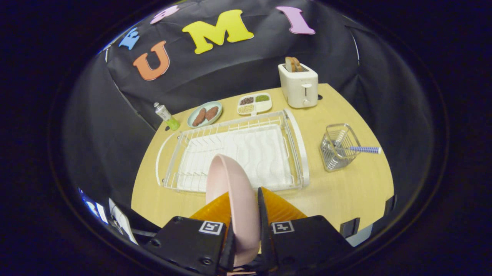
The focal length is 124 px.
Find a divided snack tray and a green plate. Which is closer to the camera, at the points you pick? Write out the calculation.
Divided snack tray: at (254, 103), depth ≈ 55.7 cm
Green plate: at (205, 113), depth ≈ 61.6 cm
Depths: 55.7 < 61.6
Answer: divided snack tray
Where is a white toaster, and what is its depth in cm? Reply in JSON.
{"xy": [299, 86], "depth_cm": 37.3}
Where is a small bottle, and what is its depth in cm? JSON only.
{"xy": [166, 116], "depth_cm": 53.7}
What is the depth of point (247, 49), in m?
0.483
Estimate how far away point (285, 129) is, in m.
0.408
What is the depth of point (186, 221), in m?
0.061
